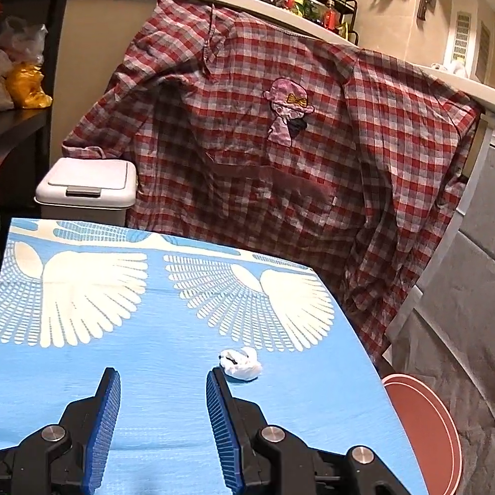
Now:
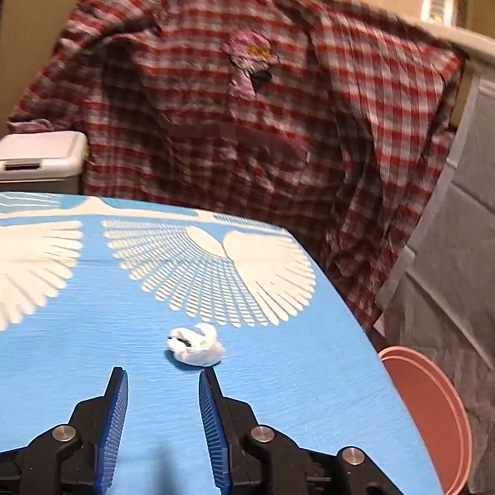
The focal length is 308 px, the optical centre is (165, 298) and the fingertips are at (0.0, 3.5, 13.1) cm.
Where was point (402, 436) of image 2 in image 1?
[395, 445]
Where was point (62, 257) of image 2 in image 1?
[132, 284]
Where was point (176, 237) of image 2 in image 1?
[223, 274]
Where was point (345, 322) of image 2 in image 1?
[356, 351]
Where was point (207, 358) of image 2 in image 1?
[250, 374]
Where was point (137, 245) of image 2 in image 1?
[192, 278]
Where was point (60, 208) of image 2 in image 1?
[127, 241]
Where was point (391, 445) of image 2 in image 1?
[386, 451]
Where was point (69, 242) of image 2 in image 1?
[137, 272]
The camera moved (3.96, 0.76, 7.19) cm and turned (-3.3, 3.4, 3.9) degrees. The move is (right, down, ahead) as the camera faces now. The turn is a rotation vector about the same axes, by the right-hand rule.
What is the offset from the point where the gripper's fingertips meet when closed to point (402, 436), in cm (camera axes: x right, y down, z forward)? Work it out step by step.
Match in image 1: (395, 445)
Lens distortion: too large to triangulate
Depth by eye ≈ 19.9 cm
Right of the camera ≈ 21.9 cm
Down from the camera ≈ 12.7 cm
From the fingertips = (right, down, depth) - fingertips = (21.9, 12.7, 19.9) - (0.0, 3.5, 13.1) = (21.9, 9.2, 6.8) cm
Between the fingers? no
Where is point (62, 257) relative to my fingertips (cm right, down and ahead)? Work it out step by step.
Match in image 1: (132, 284)
Lens distortion: too large to triangulate
Depth by eye ≈ 29.5 cm
Right of the camera ≈ -10.3 cm
Down from the camera ≈ -4.2 cm
From the fingertips = (right, down, depth) - fingertips = (-10.3, -4.2, 29.5) - (0.0, 3.5, 13.1) = (-10.3, -7.7, 16.4) cm
Between the fingers? no
